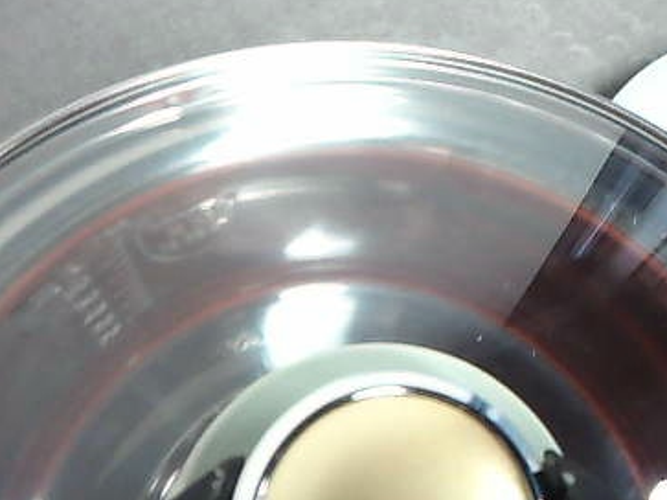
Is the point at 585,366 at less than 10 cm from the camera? no
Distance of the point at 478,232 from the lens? 22.3 cm
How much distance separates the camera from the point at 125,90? 20.4 cm
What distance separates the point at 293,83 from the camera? 21.1 cm
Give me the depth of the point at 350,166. 21.9 cm
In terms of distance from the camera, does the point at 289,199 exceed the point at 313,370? yes
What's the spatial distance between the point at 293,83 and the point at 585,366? 10.6 cm
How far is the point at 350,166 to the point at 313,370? 8.7 cm
